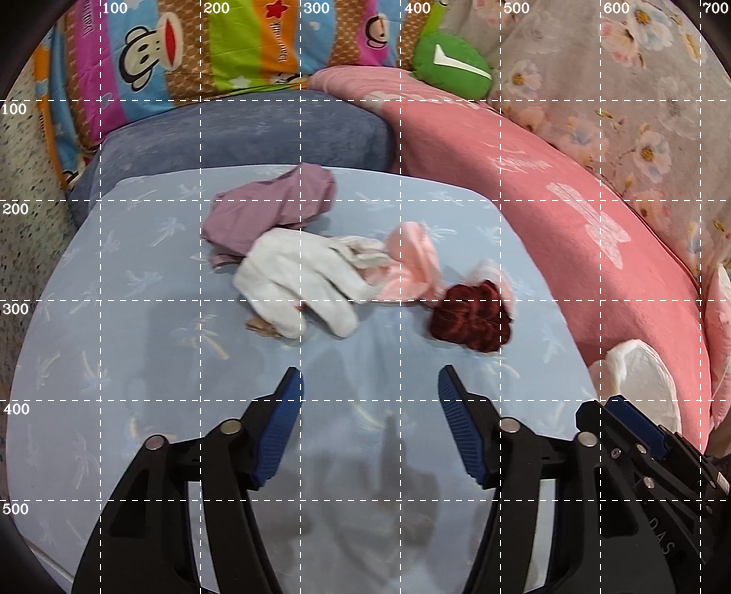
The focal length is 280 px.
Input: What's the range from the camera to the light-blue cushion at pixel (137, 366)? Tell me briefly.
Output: It's about 16.3 cm away.
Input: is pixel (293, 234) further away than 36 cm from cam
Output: No.
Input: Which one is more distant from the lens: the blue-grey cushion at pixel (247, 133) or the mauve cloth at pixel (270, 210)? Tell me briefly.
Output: I'd go with the blue-grey cushion.
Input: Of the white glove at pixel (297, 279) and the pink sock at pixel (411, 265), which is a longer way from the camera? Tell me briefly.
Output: That's the pink sock.
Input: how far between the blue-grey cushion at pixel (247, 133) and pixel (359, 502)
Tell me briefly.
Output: It comes to 60.2 cm.
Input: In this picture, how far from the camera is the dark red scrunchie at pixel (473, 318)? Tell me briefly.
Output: It's 22.3 cm away.
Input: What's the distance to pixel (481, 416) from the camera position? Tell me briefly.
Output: Roughly 8.2 cm from the viewpoint.
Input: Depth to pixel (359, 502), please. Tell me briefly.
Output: It's about 14.8 cm away.
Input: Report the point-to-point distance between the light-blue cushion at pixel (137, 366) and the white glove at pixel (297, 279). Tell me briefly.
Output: About 15.5 cm.
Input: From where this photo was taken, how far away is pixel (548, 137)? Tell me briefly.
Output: Around 81.4 cm.
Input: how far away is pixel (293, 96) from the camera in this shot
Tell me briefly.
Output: That's 66.0 cm.
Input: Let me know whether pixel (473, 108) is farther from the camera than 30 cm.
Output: Yes.
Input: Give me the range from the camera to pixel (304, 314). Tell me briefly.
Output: Depth: 22.7 cm.
